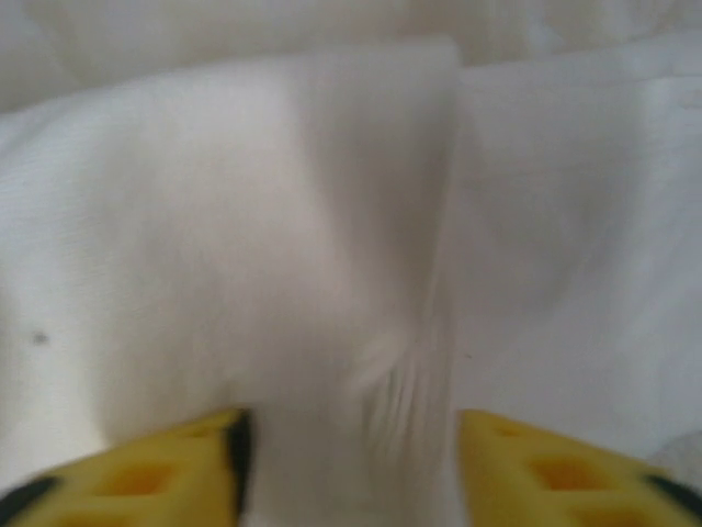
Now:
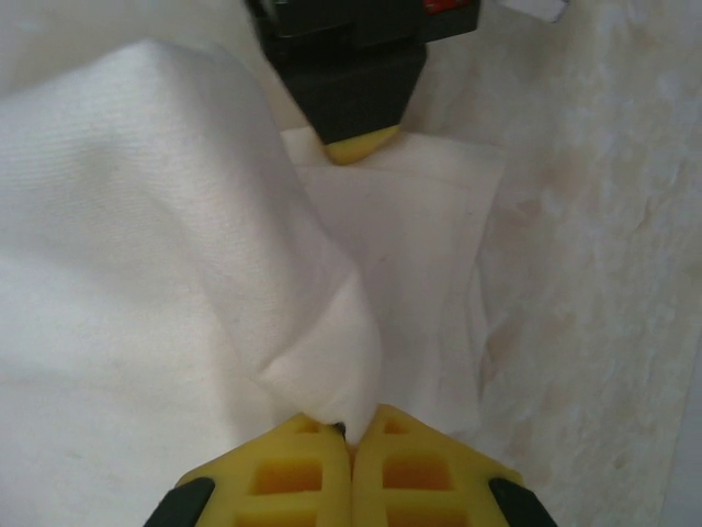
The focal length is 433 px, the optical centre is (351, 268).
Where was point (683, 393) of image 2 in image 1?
out of view
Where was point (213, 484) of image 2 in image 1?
on the gripper
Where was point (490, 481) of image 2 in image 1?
on the gripper
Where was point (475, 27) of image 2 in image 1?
moved
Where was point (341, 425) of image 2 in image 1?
on the gripper
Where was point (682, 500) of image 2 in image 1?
out of view
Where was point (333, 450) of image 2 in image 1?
on the gripper
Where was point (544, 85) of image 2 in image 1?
out of view
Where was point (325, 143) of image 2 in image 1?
moved
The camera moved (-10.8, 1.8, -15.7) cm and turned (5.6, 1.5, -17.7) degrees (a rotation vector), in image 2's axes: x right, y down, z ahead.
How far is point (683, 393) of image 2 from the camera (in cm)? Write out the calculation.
In image 1: out of view, so can't triangulate
Depth by eye: about 41.1 cm
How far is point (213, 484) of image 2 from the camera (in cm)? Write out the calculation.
In image 1: it moves with the camera, so can't triangulate
Depth by eye: about 6.2 cm
